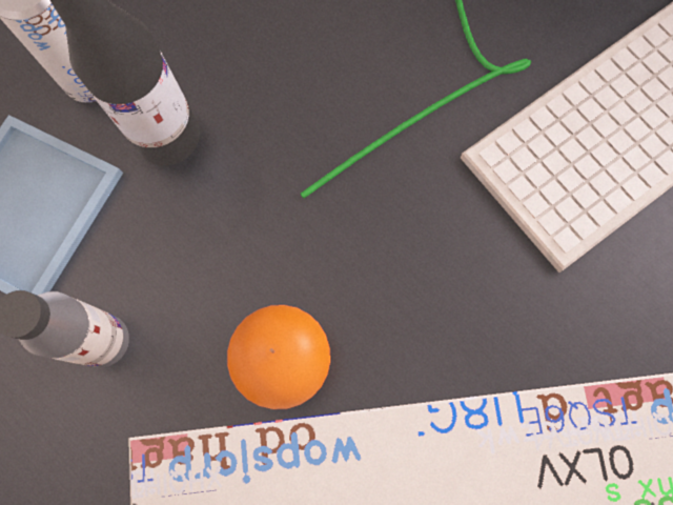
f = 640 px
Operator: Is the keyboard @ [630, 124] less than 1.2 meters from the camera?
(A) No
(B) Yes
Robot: B
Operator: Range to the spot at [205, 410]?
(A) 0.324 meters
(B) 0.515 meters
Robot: B
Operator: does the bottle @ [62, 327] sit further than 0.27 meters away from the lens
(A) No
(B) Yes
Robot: B
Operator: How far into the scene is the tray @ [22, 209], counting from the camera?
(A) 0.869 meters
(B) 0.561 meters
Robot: B
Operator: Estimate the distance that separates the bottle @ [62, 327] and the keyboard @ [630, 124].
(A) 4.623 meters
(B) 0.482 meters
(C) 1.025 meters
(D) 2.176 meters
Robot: B
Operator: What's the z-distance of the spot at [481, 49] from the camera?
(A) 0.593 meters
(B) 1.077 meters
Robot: A
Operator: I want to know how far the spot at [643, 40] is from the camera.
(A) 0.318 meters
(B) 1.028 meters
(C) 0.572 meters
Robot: C
